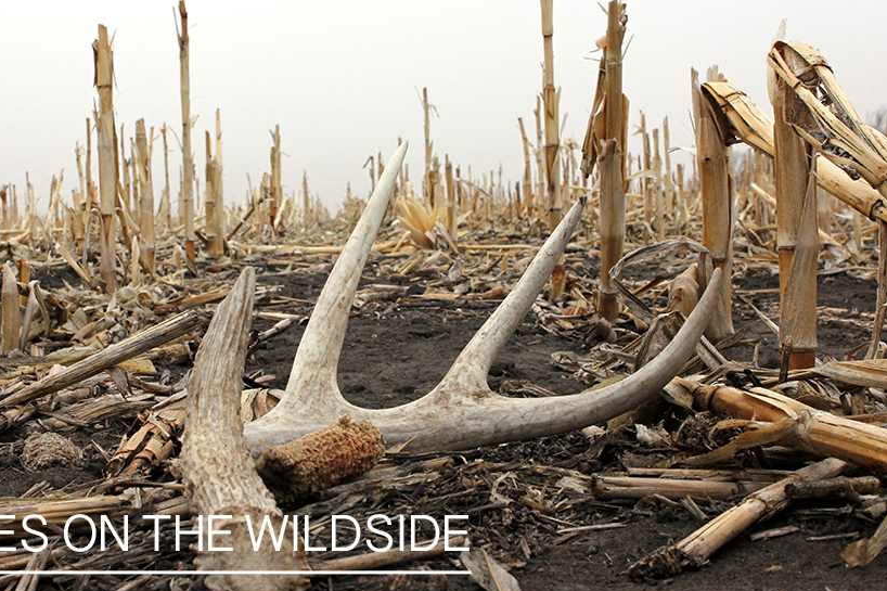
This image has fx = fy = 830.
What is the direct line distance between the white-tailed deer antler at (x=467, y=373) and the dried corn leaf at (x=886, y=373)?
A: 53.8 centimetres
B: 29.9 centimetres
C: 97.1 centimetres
B: 29.9 centimetres

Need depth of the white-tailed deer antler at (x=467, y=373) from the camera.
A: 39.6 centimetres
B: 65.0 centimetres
B: 65.0 centimetres

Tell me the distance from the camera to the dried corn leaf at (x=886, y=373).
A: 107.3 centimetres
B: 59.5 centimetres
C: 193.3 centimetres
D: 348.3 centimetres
B: 59.5 centimetres

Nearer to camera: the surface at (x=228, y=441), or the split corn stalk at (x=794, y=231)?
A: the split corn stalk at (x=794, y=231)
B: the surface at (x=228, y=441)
B: the surface at (x=228, y=441)

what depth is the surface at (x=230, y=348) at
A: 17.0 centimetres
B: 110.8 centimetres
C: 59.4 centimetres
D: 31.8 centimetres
C: 59.4 centimetres

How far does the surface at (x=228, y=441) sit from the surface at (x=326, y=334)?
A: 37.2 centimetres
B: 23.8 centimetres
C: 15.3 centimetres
C: 15.3 centimetres

